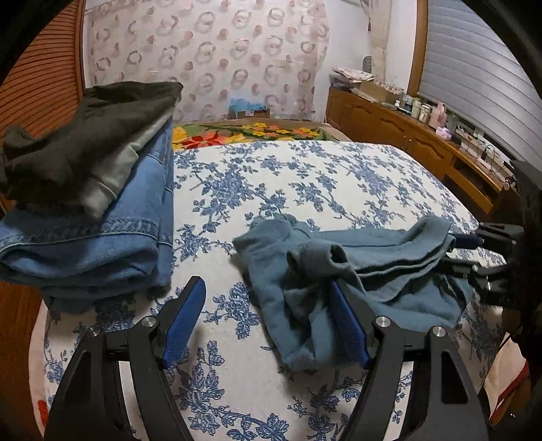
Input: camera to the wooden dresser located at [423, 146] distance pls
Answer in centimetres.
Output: 105.7 centimetres.
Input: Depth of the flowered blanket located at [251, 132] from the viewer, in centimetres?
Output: 108.1 centimetres.
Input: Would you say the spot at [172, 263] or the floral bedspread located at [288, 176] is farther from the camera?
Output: The floral bedspread located at [288, 176].
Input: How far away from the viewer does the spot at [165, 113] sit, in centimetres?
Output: 17.6 centimetres.
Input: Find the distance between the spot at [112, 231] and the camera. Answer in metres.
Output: 0.108 metres.
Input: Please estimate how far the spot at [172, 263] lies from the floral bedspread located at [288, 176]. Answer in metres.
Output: 0.183 metres.
